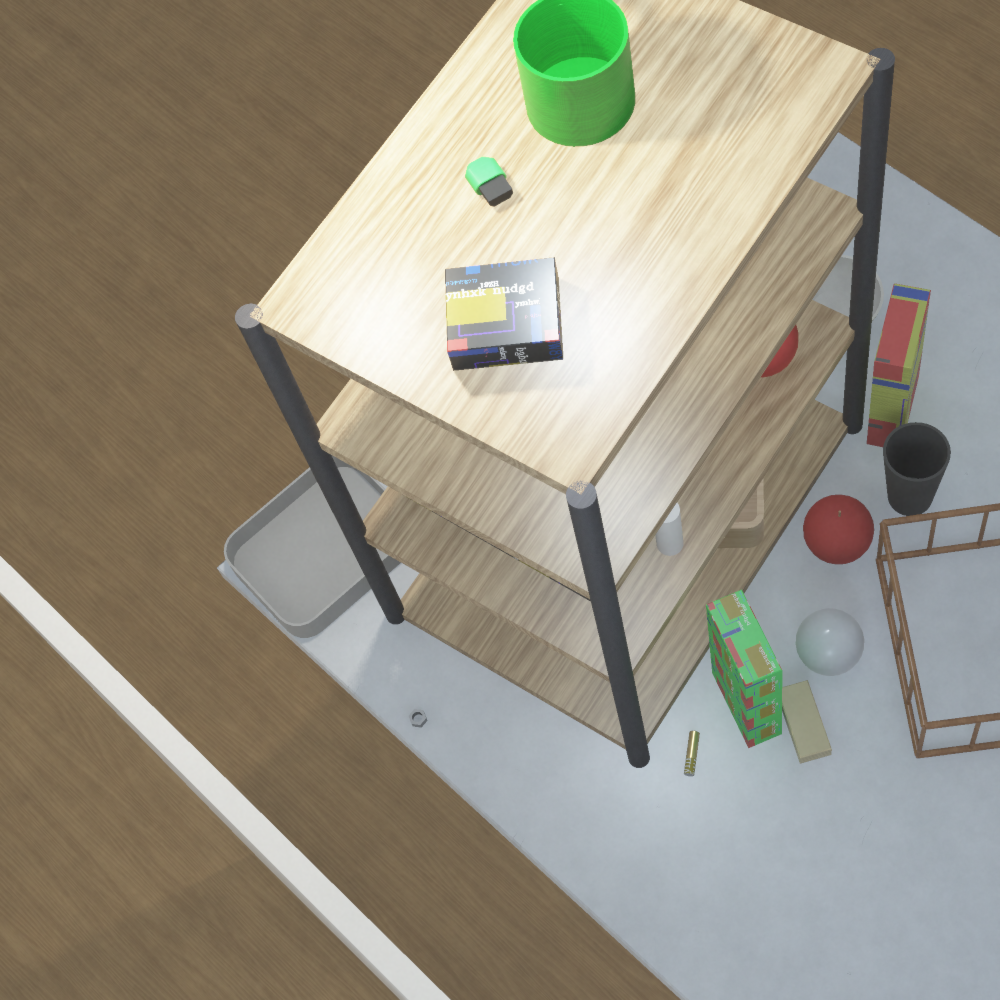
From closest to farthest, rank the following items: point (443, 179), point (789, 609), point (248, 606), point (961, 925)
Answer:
point (443, 179) < point (961, 925) < point (789, 609) < point (248, 606)

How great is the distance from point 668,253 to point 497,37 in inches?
9.86

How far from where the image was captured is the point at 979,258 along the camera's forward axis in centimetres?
202.2

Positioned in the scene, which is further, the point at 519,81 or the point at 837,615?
the point at 837,615

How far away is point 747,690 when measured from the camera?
167.0cm

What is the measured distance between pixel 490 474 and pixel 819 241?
349 mm

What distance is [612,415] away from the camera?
131.6 centimetres

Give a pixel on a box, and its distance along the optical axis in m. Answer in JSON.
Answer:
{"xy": [745, 668], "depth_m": 1.663}

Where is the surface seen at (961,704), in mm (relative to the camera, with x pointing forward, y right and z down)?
(1810, 451, 200)

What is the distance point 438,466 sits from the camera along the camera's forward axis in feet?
5.050

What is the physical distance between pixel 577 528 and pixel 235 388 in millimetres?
1682

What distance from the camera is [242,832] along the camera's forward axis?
1363mm

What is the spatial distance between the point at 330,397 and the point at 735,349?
4.666ft

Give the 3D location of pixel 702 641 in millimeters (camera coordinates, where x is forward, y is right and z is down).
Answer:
(1858, 203, 142)

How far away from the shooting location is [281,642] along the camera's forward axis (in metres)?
2.724

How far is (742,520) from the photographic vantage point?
1.906 m

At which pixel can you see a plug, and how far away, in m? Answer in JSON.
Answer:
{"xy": [488, 180], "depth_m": 1.400}

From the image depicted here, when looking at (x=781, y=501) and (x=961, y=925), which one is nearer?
(x=961, y=925)

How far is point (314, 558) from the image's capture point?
1970 mm
